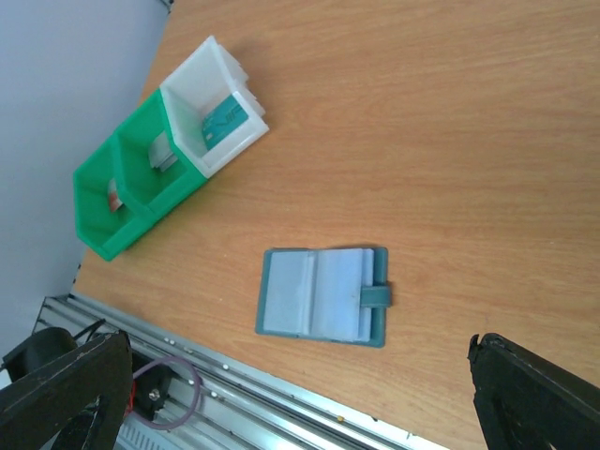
Could you figure out which of the point at x=146, y=337 and the tray located at x=98, y=211 is farther away? The tray located at x=98, y=211
How far into the scene is the point at x=533, y=323, counting from the camera in centimetres? Approximately 31.1 centimeters
Which is more close to camera, the card holder located at x=323, y=295 or the point at x=28, y=128? The card holder located at x=323, y=295
Range to the point at x=230, y=204 in centimetres? Approximately 54.1 centimeters
Find the real distance, not the image one, between the tray located at x=98, y=211 and the card holder located at x=323, y=295. Give it in centimetres. Approximately 46.6 centimeters
What's the distance to the point at x=445, y=152 from the camera position in centimetres? Approximately 39.4 centimeters
